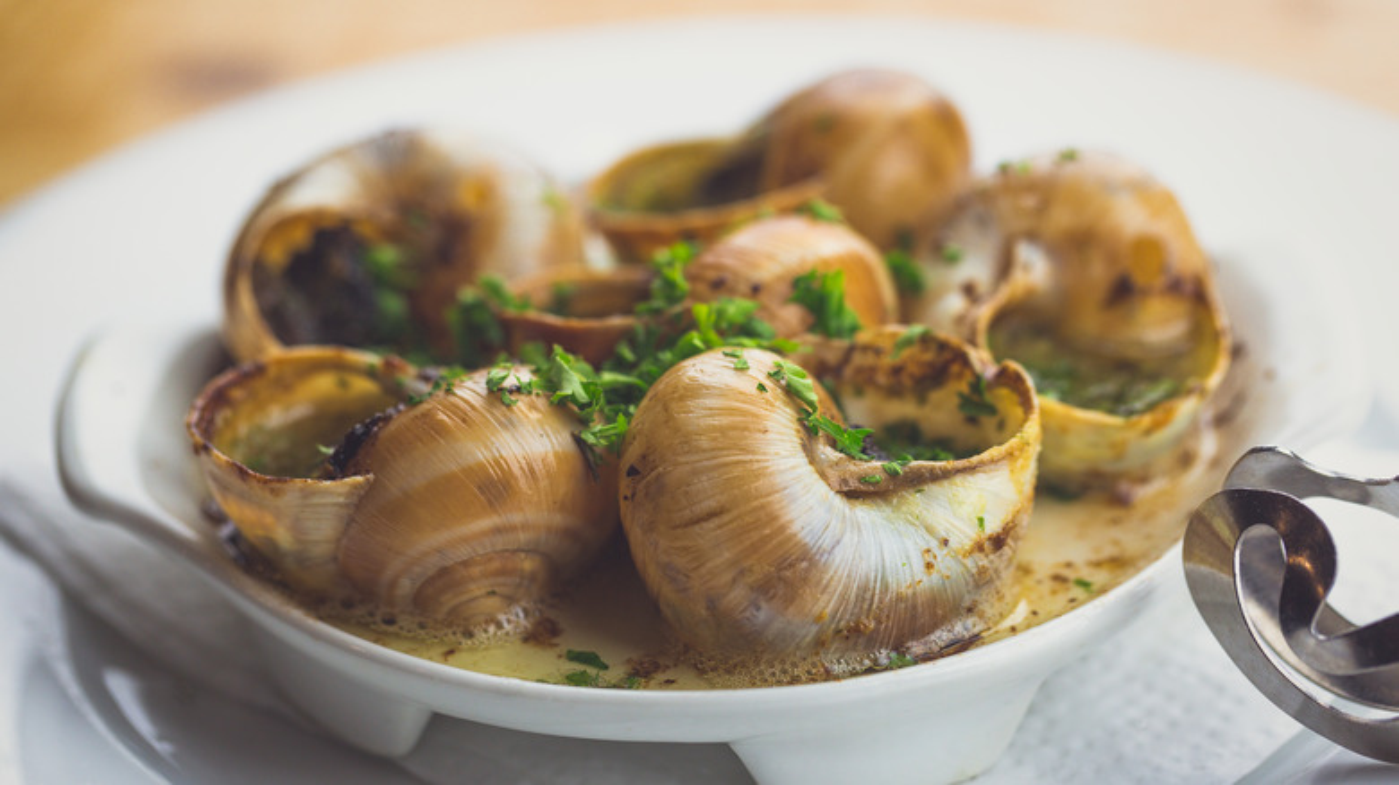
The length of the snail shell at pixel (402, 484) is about 3.9 centimeters.
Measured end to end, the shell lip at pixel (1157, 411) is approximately 2.6 centimeters.
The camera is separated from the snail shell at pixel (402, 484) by 18.2 centimeters.
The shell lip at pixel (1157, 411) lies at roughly 20.3 centimeters from the camera.
